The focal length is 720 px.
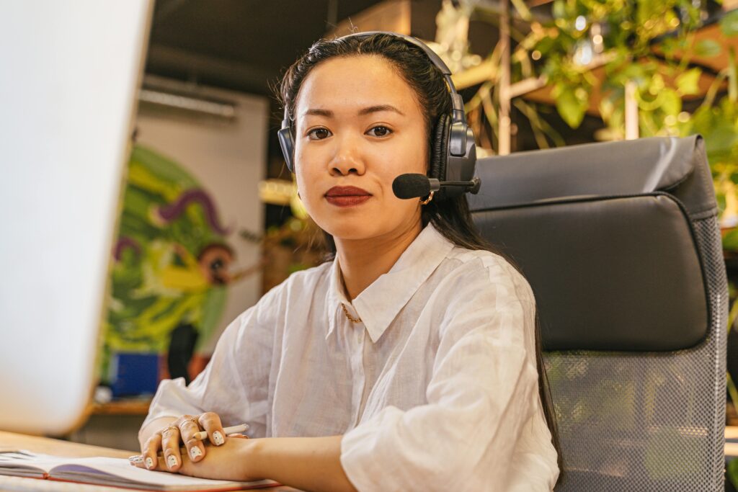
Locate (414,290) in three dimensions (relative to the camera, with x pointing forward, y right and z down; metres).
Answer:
(0.93, 0.06, 0.06)

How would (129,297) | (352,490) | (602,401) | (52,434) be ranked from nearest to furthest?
(352,490), (602,401), (52,434), (129,297)

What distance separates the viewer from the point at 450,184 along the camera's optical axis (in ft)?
3.05

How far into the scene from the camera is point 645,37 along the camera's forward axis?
6.11 feet

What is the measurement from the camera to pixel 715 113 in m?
1.48

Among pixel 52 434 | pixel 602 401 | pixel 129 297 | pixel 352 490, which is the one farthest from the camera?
pixel 129 297

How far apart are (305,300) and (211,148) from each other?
487 cm

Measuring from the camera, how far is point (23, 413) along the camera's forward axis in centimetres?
121

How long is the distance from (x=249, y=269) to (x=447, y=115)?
4.61 meters

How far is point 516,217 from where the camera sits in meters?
1.07

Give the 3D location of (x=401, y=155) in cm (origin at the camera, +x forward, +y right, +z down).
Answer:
(91, 4, -12)

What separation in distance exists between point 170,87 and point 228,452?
17.0ft

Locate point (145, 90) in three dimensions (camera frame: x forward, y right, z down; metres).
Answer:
(5.36, -1.67, -1.16)

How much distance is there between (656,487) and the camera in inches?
35.6

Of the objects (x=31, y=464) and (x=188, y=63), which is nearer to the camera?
(x=31, y=464)

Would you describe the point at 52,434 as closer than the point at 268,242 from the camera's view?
Yes

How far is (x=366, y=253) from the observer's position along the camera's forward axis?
1.00 metres

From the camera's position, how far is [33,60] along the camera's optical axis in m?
1.31

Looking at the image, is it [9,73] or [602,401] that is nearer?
[602,401]

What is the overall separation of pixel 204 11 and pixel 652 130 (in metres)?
3.57

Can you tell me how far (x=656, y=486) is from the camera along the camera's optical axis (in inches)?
35.6

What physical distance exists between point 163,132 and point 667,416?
201 inches

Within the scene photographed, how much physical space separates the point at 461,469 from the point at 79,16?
105 cm
